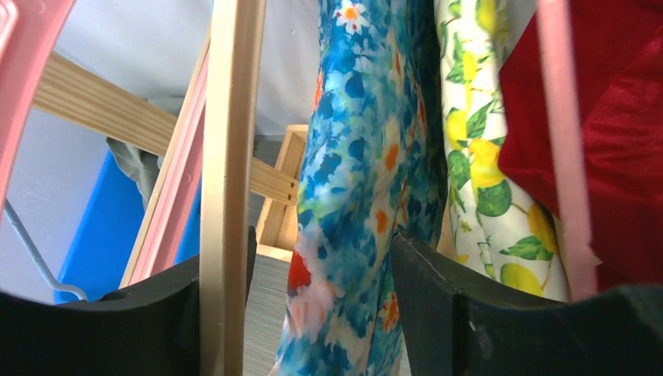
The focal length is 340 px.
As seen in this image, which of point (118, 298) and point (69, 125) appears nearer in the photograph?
point (118, 298)

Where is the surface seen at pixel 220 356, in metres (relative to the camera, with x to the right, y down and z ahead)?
(-0.027, 0.041, 0.084)

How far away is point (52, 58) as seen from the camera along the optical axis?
274 mm

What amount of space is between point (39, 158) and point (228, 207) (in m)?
0.749

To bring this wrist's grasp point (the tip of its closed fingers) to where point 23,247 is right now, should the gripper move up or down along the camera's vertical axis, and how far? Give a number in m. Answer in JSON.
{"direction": "down", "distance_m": 0.082}

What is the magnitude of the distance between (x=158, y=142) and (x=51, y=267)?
49.1 centimetres

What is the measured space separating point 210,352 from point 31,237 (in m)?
0.751

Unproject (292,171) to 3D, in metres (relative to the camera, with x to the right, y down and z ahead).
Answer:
(-0.065, -0.037, 0.621)

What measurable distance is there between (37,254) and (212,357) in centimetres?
73.9

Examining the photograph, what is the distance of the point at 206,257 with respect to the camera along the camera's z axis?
8.0cm

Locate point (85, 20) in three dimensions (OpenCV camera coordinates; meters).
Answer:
(-0.360, -0.255, 0.497)

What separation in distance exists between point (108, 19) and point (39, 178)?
1.128ft

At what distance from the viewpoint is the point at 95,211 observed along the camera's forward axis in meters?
0.684

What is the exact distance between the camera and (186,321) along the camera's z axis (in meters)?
0.078

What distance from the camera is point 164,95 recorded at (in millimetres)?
670

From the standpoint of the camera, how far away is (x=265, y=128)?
0.702m

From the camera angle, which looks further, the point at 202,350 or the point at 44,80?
the point at 44,80

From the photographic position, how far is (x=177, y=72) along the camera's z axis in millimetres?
575

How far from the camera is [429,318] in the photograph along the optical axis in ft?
0.305

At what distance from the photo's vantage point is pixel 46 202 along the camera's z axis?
63.6cm

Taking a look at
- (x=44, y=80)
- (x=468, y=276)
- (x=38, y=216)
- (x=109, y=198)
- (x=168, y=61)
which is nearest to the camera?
(x=468, y=276)

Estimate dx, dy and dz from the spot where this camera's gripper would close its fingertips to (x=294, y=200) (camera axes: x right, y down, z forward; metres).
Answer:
(-0.057, -0.002, 0.470)

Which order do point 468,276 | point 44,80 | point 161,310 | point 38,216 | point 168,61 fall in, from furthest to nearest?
point 38,216 > point 168,61 > point 44,80 > point 468,276 > point 161,310

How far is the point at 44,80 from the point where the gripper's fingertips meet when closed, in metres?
0.283

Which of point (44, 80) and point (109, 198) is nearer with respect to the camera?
point (44, 80)

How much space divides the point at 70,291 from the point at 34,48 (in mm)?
638

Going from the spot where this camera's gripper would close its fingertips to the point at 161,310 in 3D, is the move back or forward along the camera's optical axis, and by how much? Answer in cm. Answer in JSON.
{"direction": "back", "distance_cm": 8.3}
